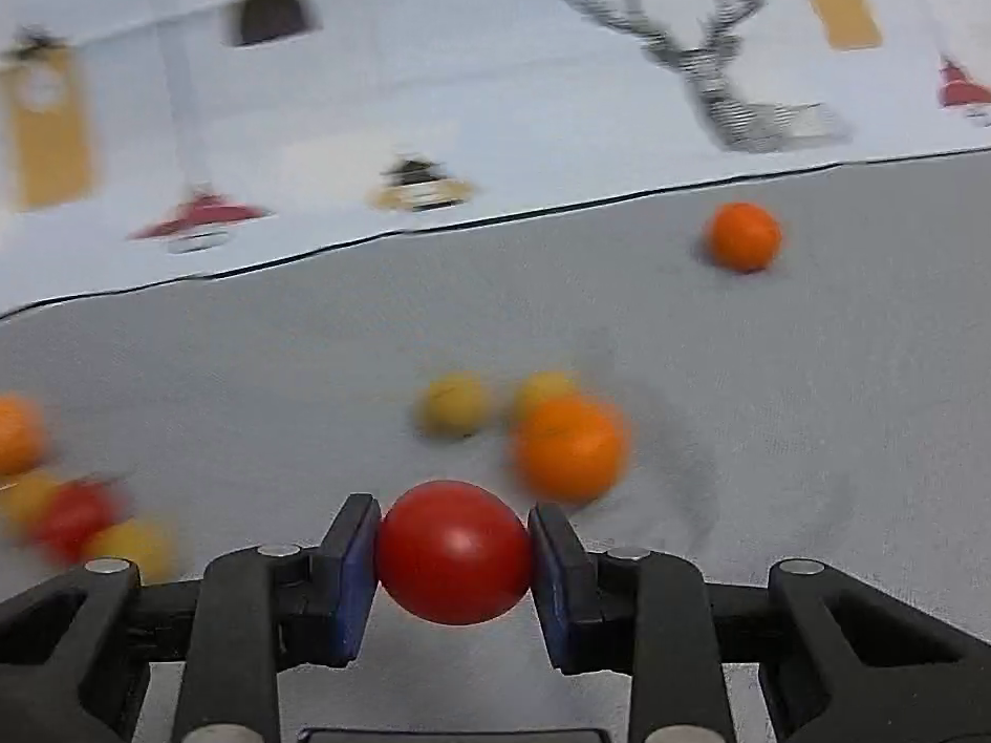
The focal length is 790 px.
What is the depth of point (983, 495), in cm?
24.7
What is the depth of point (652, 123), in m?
0.51
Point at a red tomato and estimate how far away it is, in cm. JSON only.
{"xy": [454, 557], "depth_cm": 12.2}
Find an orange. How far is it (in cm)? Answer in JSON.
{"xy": [571, 444], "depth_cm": 26.0}
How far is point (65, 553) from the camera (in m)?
0.24
